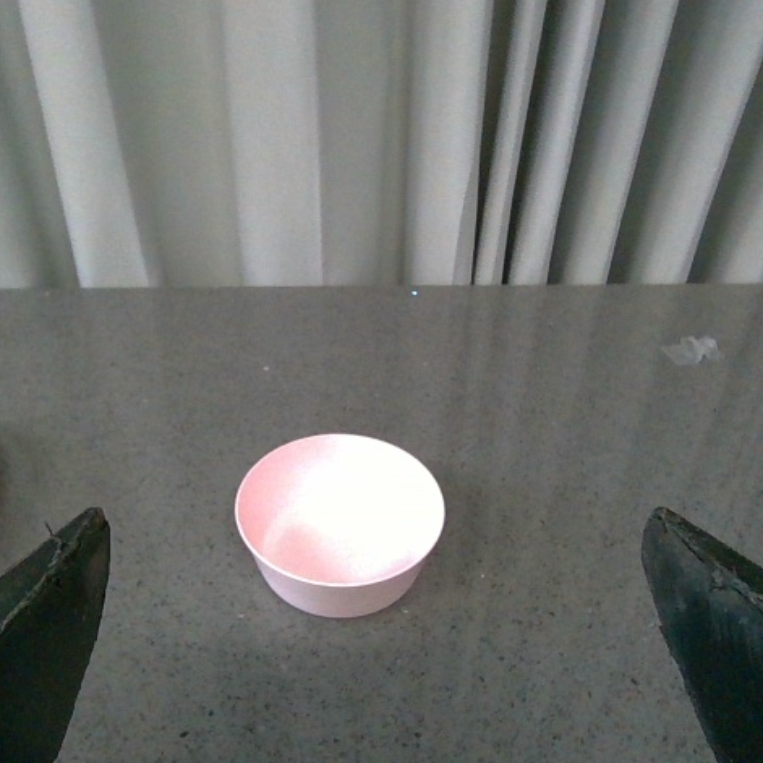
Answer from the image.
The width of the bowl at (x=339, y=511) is 12 cm.
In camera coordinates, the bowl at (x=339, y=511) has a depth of 43 cm.
